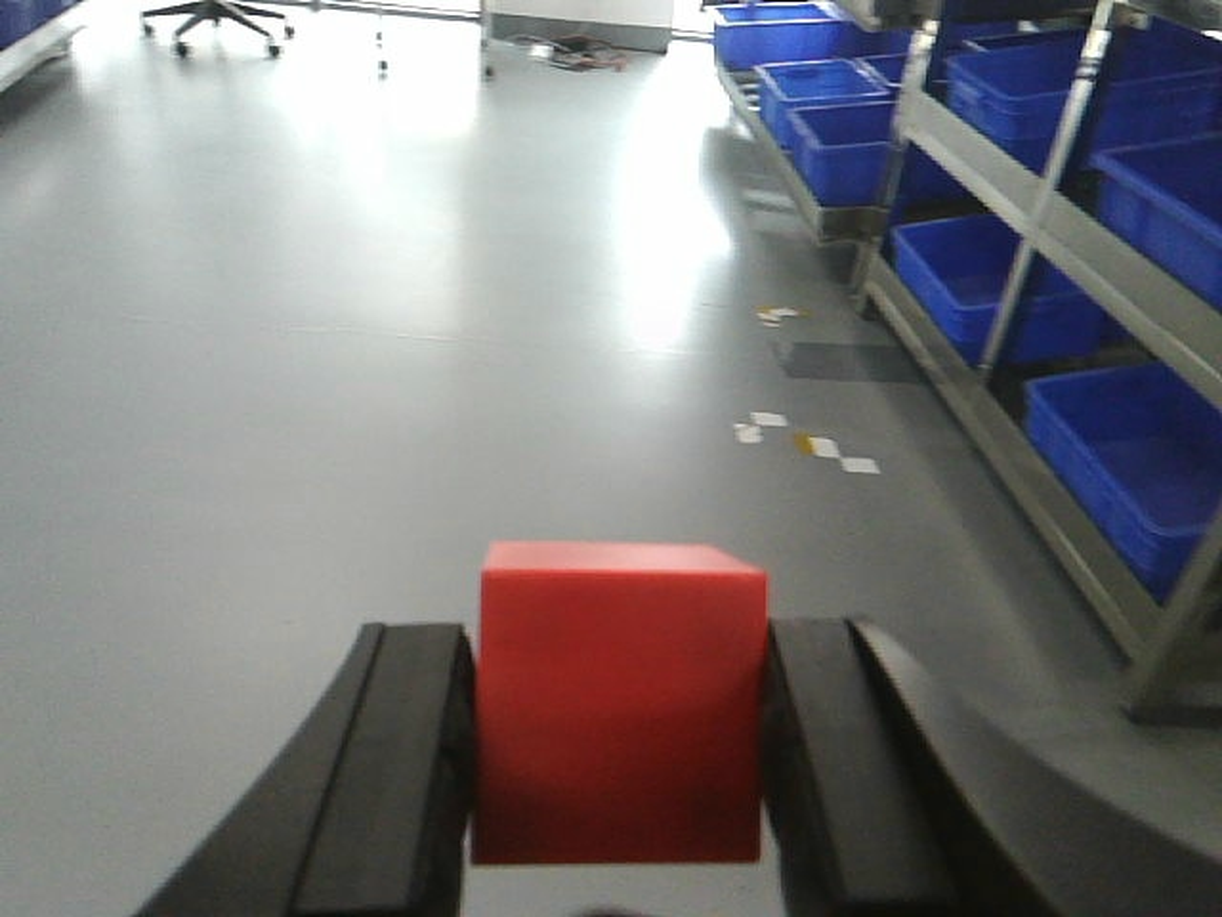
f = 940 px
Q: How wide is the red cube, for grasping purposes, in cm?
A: Approximately 3cm.
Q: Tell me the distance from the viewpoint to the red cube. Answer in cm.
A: Approximately 10cm.
